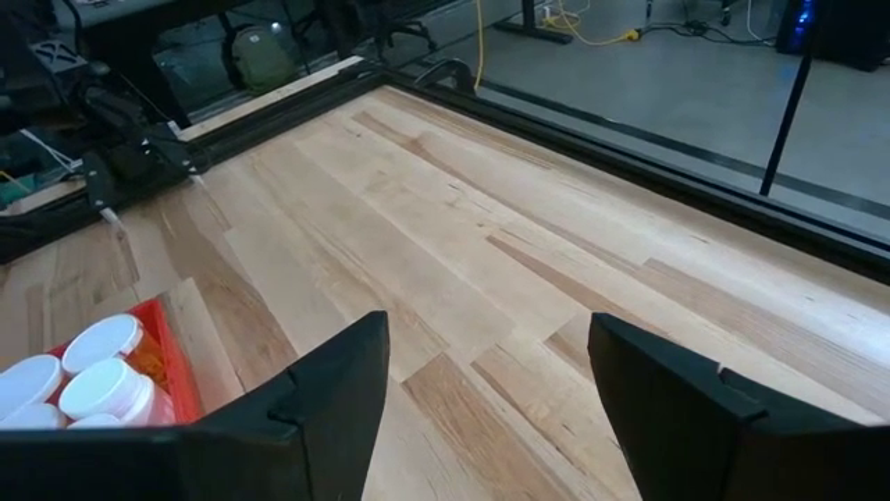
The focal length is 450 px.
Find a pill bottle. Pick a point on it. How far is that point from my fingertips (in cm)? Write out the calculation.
Where the fingertips would meet: pixel (497, 327), depth ≈ 10.9 cm
Pill bottle: pixel (116, 336), depth ≈ 28.7 cm
Ahead = object depth - fingertip depth = 28.7 - 10.9 = 17.8 cm
Right of the fingertips ≈ -22.9 cm
Down from the fingertips ≈ 3.6 cm
Straight-line distance = √(ahead² + right² + down²) = √(17.8² + (-22.9)² + 3.6²) = 29.2 cm
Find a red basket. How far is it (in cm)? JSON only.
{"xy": [146, 312], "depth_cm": 32.2}
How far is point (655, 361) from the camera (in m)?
0.077
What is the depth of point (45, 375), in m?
0.272
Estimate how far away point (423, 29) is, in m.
3.365
